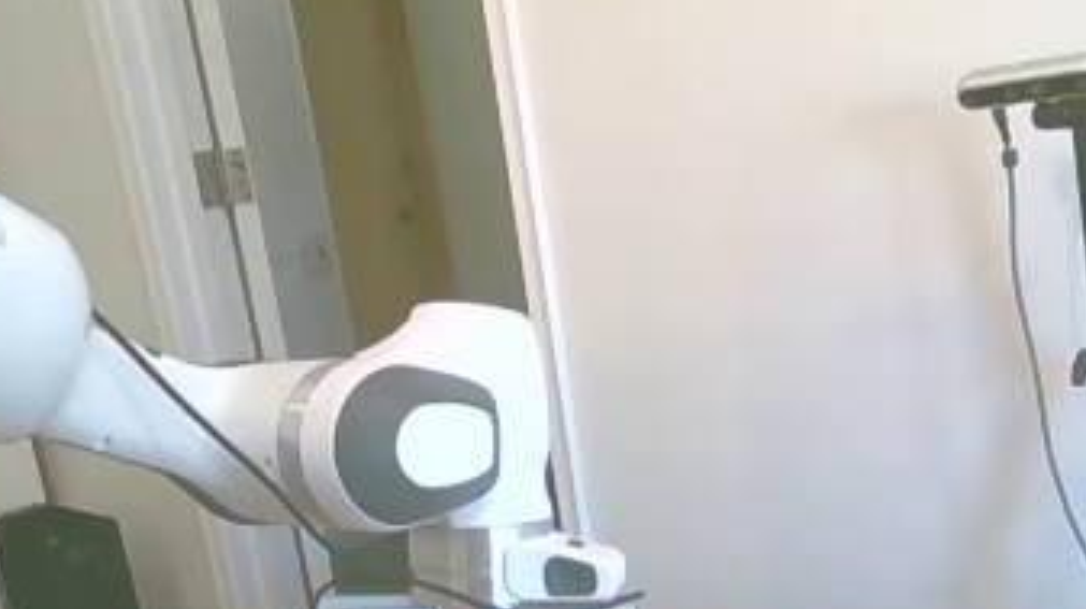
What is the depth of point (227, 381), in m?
0.72
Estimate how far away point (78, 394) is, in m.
0.64
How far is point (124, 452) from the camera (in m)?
0.67
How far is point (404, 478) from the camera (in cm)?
65.5
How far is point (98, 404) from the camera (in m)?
0.65
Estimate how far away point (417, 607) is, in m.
0.76
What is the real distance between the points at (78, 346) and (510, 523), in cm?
27.2
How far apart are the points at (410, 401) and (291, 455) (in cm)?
7.0
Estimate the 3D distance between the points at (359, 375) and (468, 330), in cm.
8.5
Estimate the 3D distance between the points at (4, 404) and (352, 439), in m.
0.18
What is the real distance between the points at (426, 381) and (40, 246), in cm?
21.2
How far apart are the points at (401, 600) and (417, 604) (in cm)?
1.4
